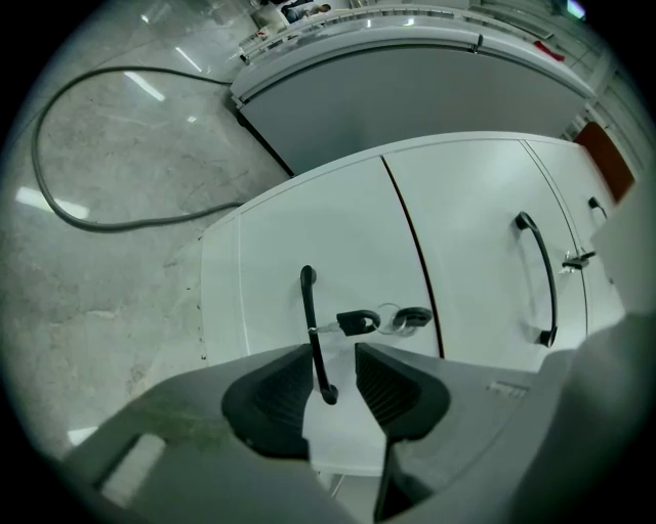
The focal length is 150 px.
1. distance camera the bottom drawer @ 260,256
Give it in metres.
0.147
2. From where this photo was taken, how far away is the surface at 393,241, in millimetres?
110
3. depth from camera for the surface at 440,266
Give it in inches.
3.8
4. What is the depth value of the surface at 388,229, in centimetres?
11.2
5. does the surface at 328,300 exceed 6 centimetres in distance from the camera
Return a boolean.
true
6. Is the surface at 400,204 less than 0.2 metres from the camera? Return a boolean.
true
